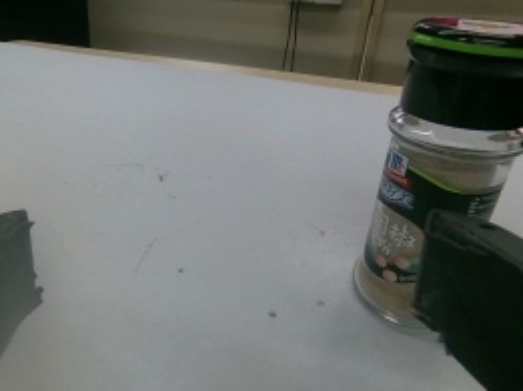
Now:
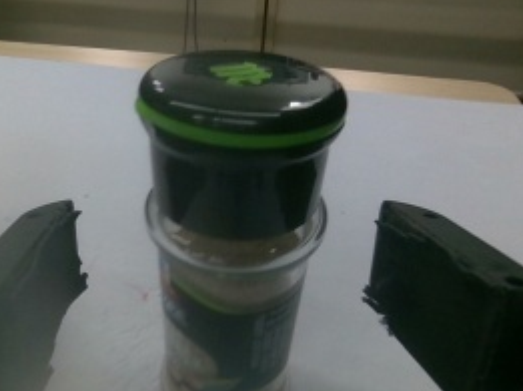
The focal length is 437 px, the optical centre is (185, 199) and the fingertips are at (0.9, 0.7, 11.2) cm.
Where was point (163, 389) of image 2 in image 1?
[355, 287]
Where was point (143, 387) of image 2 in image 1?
[335, 287]
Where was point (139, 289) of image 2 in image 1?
[317, 228]
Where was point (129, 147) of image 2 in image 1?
[276, 132]
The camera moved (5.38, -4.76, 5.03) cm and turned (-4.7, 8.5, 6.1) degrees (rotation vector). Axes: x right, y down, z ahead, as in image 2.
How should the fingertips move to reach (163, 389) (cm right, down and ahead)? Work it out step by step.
In image 1: (355, 287)
Lens distortion: small
Without the rotation = (355, 287) rotated by (4.7, -8.5, -6.1) degrees = (289, 233)
Shift in y = 233 − 389 = -156 px
Pixels from centre = 233 − 199 = 34 px
Depth = (focal length × move down − pixels from centre × move ahead) ÷ shift = (437 × (-4.76) − 34 × 5.03) ÷ (-156) = (-2080.12 − 171.02) ÷ (-156) = -2251.14 ÷ (-156) = 14.4 cm
Right of the camera = (x − centre x) × depth ÷ focal length = (163 − 185) × 14.4 ÷ 437 = -0.7 cm
Down from the camera = (y − centre y) × depth ÷ focal length = (389 − 199) × 14.4 ÷ 437 = 6.3 cm
From the fingertips = (right, down, depth) − fingertips = (-0.7, 6.3, 14.4) − (0.9, 0.7, 11.2) = (-1.6, 5.6, 3.2) cm
If I closed now, would that point be between the fingertips? no
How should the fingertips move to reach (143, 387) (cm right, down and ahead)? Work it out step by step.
In image 1: (335, 287)
Lens distortion: small
Without the rotation = (335, 287) rotated by (4.7, -8.5, -6.1) degrees = (270, 235)
Shift in y = 235 − 387 = -152 px
Pixels from centre = 235 − 199 = 36 px
Depth = (focal length × move down − pixels from centre × move ahead) ÷ shift = (437 × (-4.76) − 36 × 5.03) ÷ (-152) = (-2080.12 − 181.08) ÷ (-152) = -2261.2 ÷ (-152) = 14.9 cm
Right of the camera = (x − centre x) × depth ÷ focal length = (143 − 185) × 14.9 ÷ 437 = -1.4 cm
Down from the camera = (y − centre y) × depth ÷ focal length = (387 − 199) × 14.9 ÷ 437 = 6.4 cm
From the fingertips = (right, down, depth) − fingertips = (-1.4, 6.4, 14.9) − (0.9, 0.7, 11.2) = (-2.3, 5.7, 3.7) cm
If I closed now, would that point be between the fingertips? no
